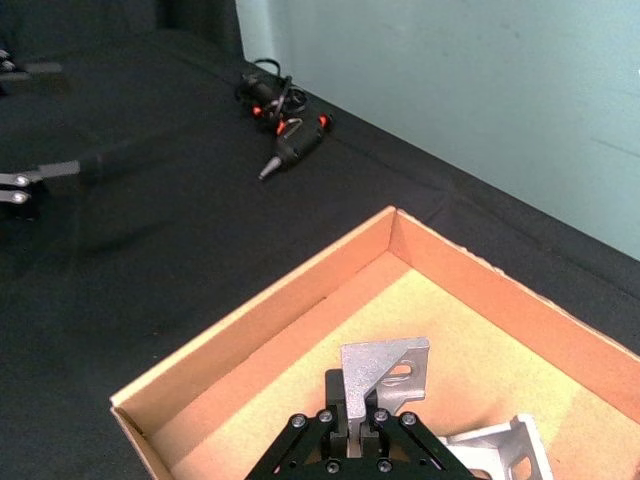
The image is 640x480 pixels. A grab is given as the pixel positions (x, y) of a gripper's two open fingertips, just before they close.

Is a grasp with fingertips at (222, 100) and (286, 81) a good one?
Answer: No

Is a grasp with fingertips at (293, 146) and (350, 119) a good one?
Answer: No

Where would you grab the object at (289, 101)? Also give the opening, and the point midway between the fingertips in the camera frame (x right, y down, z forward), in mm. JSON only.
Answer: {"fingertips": [[250, 122], [320, 100]], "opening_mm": 84, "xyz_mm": [-33, -132, 400]}

